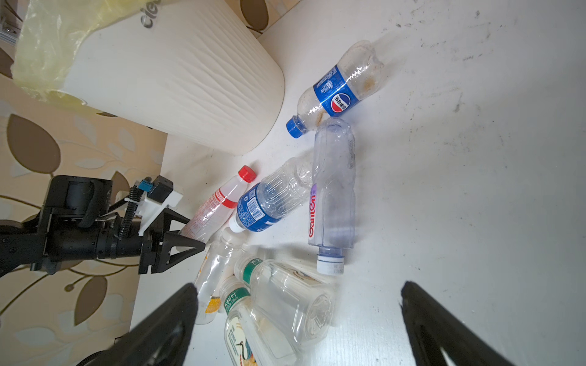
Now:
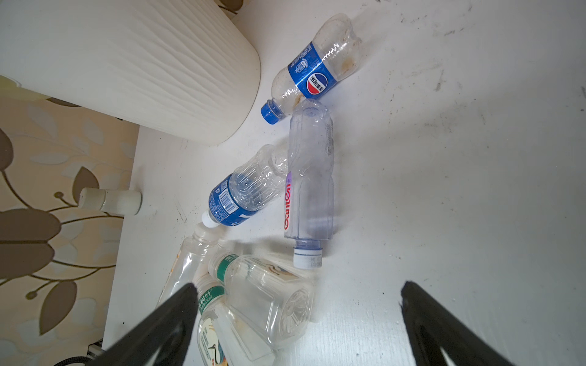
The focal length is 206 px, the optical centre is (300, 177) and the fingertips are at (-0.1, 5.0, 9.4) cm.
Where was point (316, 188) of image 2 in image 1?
[338, 199]
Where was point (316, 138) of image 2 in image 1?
[339, 152]
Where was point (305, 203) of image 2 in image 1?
[328, 213]
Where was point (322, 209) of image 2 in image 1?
[343, 219]
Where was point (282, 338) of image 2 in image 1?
[307, 339]
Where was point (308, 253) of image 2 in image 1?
[331, 260]
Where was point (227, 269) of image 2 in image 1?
[253, 272]
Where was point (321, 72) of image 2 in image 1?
[344, 93]
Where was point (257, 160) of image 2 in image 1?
[283, 171]
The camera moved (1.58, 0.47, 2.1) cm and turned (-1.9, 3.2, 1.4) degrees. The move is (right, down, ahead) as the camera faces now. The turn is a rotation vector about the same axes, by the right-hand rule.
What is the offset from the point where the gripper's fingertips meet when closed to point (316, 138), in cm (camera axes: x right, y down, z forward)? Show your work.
In image 1: (339, 152)
Lens distortion: small
Corrected for the turn = (339, 152) rotated by (1.9, -3.2, -1.4) degrees = (327, 144)
Parallax in x = 327 − 316 = 11 px
Pixels from centre = 327 − 300 = 27 px
Depth = (focal length × move right − pixels from centre × move ahead) / parallax = (206 × 1.58 − 27 × 2.1) / 11 = (325.48 − 56.7) / 11 = 268.78 / 11 = 24.4 cm
Right of the camera ≈ 1.9 cm
Down from the camera ≈ -4.4 cm
From the fingertips = (right, down, depth) − fingertips = (1.9, -4.4, 24.4) − (-0.1, 5.0, 9.4) = (2.0, -9.4, 15.0) cm
Between the fingers? no
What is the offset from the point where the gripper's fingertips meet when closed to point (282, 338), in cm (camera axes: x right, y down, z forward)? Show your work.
In image 1: (307, 339)
Lens distortion: small
Corrected for the turn = (307, 339) rotated by (1.9, -3.2, -1.4) degrees = (299, 328)
Parallax in x = 299 − 282 = 17 px
Pixels from centre = 299 − 300 = -1 px
Depth = (focal length × move right − pixels from centre × move ahead) / parallax = (206 × 1.58 − (-1) × 2.1) / 17 = (325.48 − (-2.1)) / 17 = 327.58 / 17 = 19.3 cm
Right of the camera ≈ -1.7 cm
Down from the camera ≈ 14.2 cm
From the fingertips = (right, down, depth) − fingertips = (-1.7, 14.2, 19.3) − (-0.1, 5.0, 9.4) = (-1.6, 9.2, 9.9) cm
Between the fingers? no
